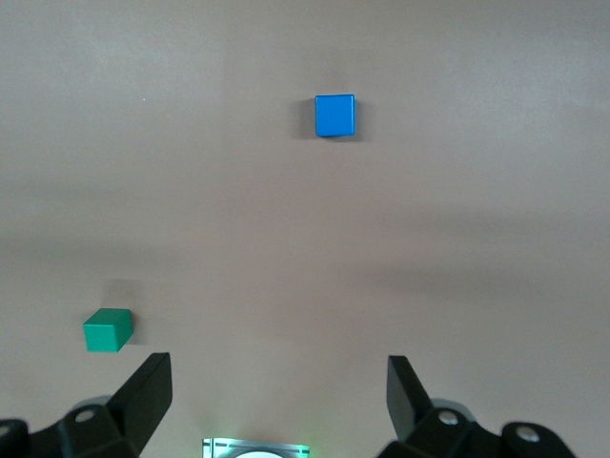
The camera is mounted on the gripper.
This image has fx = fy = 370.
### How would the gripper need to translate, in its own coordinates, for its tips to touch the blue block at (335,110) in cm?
Along the gripper's own axes, the blue block at (335,110) is offset from the fingertips by 4.9 centimetres right, 17.4 centimetres up and 31.7 centimetres forward.

